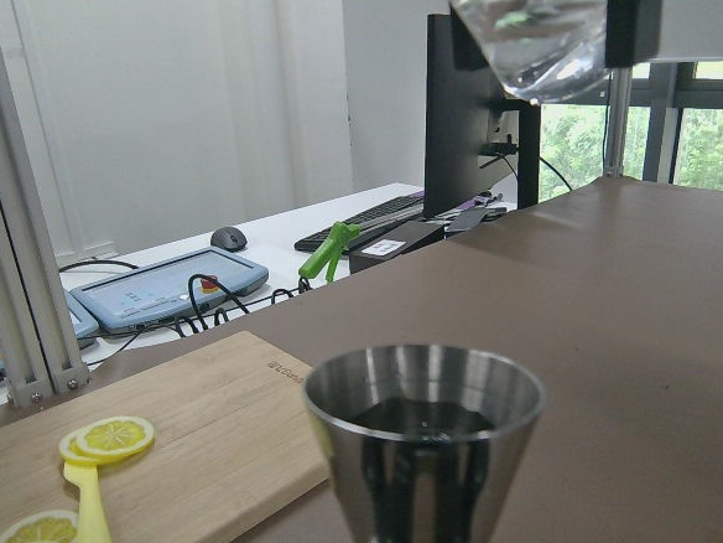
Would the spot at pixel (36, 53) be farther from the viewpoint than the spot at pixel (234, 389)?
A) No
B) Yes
B
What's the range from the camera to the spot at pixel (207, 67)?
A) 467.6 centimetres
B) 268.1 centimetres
B
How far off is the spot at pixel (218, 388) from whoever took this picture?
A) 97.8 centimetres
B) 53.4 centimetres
B
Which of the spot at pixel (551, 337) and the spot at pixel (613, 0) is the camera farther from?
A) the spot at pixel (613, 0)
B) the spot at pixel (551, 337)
B
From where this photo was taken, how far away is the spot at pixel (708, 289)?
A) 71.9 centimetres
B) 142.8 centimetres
A
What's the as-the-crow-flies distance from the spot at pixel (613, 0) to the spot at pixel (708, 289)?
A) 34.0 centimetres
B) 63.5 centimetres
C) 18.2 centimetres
B
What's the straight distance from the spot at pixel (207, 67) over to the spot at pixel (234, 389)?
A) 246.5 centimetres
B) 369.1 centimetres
A
